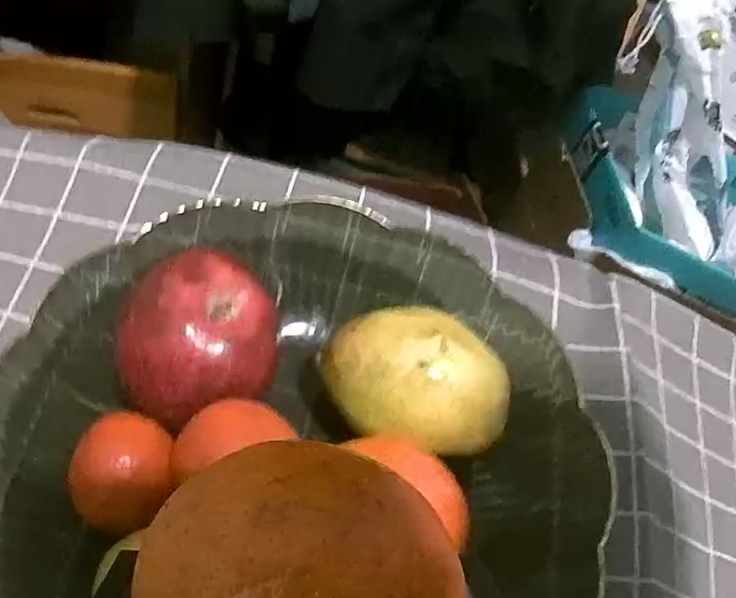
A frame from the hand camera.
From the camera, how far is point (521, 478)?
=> ~24.0 cm
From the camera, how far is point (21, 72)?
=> ~65.8 cm
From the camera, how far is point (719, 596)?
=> ~24.4 cm
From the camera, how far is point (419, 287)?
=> ~27.7 cm
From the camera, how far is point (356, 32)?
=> ~46.1 cm
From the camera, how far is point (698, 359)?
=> ~34.3 cm
